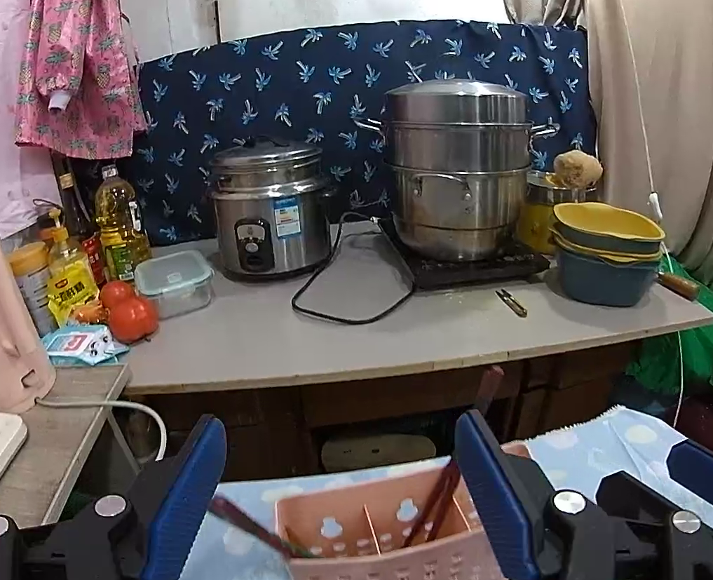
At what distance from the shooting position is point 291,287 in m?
0.836

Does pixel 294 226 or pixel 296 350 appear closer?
pixel 296 350

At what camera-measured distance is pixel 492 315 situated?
702 millimetres

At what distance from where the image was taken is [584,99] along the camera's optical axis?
931mm

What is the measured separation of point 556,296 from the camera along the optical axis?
749 millimetres

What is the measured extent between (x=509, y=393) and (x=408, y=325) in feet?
0.950

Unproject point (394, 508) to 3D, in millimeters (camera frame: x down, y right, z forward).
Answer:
(164, 30, 294)

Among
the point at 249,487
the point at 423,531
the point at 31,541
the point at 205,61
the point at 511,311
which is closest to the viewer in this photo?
the point at 31,541

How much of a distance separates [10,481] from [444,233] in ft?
2.537

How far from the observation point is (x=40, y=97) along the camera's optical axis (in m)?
0.678

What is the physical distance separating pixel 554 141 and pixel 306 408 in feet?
2.861

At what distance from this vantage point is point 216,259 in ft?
3.268

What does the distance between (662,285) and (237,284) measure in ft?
3.001

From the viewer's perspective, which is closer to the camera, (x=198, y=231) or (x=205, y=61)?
(x=205, y=61)

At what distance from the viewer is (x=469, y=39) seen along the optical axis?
0.933 metres

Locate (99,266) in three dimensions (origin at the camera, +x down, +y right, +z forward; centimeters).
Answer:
(-5.8, -59.1, 87.0)

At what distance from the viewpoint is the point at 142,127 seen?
3.029 feet

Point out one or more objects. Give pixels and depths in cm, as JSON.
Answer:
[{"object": "steel steamer pot", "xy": [457, 172], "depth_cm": 70.3}, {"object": "pink perforated utensil holder", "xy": [394, 557], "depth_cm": 22.2}, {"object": "counter", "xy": [408, 333], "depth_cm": 66.6}, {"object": "rice cooker", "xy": [268, 214], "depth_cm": 79.2}]
